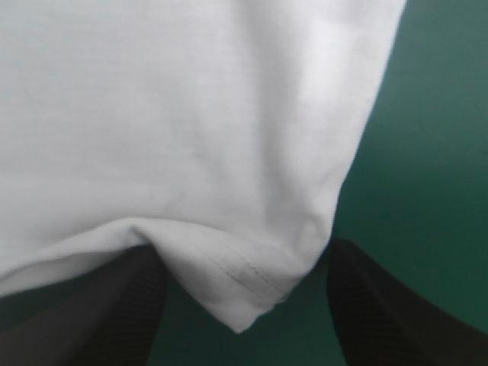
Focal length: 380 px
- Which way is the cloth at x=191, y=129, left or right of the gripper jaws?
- left
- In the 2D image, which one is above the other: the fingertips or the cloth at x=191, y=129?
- the cloth at x=191, y=129
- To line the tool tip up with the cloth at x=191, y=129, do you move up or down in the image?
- up
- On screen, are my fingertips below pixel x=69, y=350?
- no
